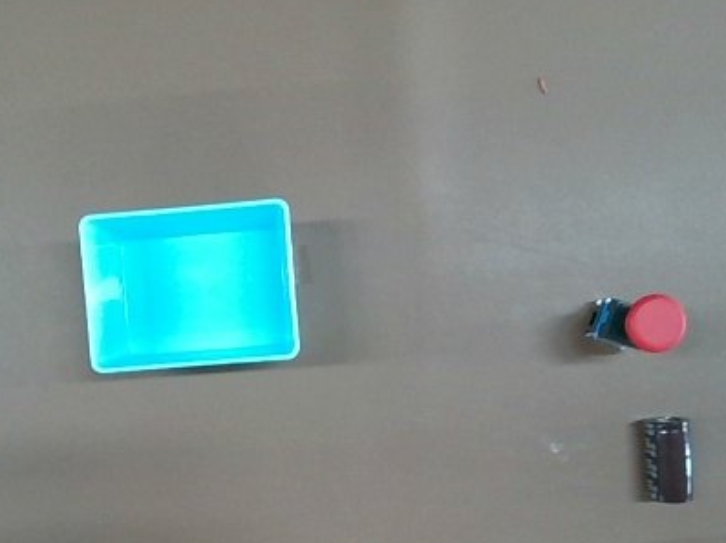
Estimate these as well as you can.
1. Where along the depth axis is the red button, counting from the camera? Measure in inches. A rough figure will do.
18
